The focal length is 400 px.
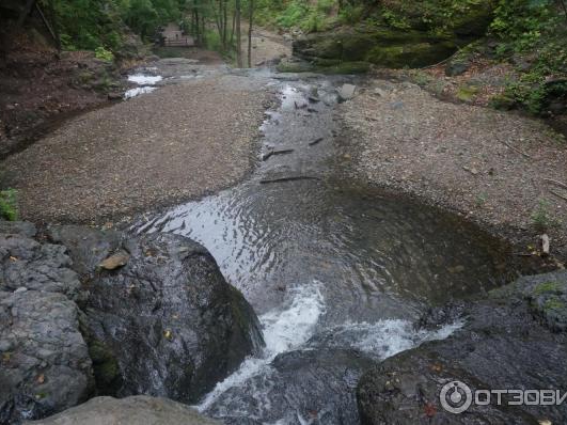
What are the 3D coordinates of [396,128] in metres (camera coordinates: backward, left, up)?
(-13.33, -3.74, 2.77)

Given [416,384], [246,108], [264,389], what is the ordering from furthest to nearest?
[246,108]
[264,389]
[416,384]

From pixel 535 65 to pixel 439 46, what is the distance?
4.96 m

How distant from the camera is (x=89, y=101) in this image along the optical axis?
16.2 meters

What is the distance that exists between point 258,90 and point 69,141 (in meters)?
8.14

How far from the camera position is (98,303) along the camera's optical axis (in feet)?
19.5

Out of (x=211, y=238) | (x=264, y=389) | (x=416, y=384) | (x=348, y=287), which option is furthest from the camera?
(x=211, y=238)

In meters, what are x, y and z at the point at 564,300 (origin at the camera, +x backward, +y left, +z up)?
(-5.92, -4.11, -1.29)

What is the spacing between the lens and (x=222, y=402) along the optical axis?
5506 mm

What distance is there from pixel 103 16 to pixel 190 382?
23446 millimetres

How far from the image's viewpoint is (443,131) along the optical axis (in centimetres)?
1269

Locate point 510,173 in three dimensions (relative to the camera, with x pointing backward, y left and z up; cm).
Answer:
(-1046, -588, 101)

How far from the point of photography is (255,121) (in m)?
14.6

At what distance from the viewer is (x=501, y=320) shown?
6.11 m

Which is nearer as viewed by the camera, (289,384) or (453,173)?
(289,384)

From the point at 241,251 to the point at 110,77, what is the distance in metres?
13.6

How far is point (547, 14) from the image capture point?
15.2 meters

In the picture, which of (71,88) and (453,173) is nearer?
(453,173)

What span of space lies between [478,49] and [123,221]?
1593cm

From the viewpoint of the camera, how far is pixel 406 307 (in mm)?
7457

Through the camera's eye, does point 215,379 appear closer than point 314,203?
Yes

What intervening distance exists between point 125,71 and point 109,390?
66.3 ft

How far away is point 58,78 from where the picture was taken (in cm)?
1620
